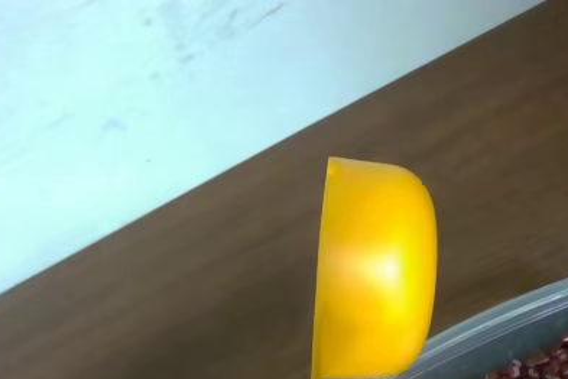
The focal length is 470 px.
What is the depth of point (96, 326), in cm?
43.7
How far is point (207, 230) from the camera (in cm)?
44.6
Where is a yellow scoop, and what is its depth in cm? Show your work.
Location: (376, 259)
Edges: (368, 377), (384, 165)
Size in the image = sqrt((384 - 368)^2 + (377 - 165)^2) = 213 px
Physical size ≈ 5.3 cm
Depth = focal length * physical size / size in the image = 470 * 5.3 / 213 = 11.7 cm
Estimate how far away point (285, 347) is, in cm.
34.5
